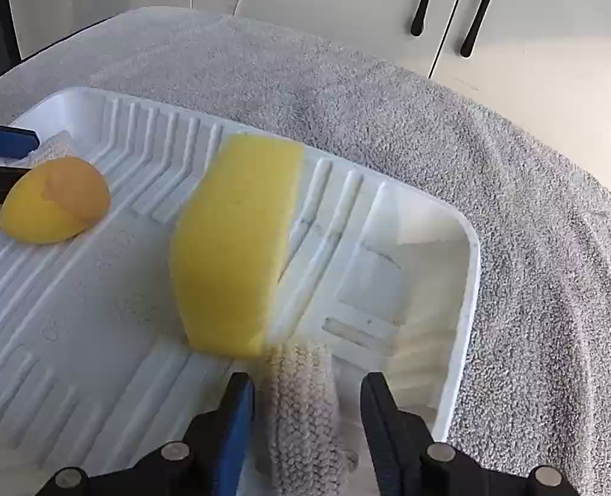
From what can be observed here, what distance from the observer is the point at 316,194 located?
179 millimetres

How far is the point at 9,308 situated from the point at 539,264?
11.40 inches

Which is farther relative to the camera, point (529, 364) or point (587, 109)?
point (587, 109)

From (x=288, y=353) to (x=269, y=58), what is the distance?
287 mm

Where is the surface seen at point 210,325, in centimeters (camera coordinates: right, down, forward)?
(-3.0, 2.4, 11.3)

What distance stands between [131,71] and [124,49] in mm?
66

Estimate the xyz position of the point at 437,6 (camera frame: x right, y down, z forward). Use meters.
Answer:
(0.149, -0.283, 0.339)

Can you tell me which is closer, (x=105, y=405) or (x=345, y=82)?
(x=105, y=405)

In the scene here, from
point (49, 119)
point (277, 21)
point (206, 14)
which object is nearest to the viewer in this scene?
point (49, 119)

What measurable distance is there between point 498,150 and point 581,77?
0.193m

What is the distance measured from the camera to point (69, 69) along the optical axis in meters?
0.277

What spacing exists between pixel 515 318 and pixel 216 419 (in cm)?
15.7

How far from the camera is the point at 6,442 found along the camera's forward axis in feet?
0.311

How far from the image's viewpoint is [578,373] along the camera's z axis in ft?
0.480

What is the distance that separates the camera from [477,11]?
0.319 m

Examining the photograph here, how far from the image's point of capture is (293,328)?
5.78 inches

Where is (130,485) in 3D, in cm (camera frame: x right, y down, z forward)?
(-3.7, 4.8, 5.8)

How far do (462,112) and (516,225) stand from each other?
5.33 inches

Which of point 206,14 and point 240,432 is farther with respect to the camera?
point 206,14

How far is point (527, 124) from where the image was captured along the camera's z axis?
14.75 inches

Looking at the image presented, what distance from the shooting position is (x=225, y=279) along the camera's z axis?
0.300ft

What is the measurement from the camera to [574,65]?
29.5 centimetres

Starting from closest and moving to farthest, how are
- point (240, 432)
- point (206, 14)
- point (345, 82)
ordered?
point (240, 432), point (345, 82), point (206, 14)
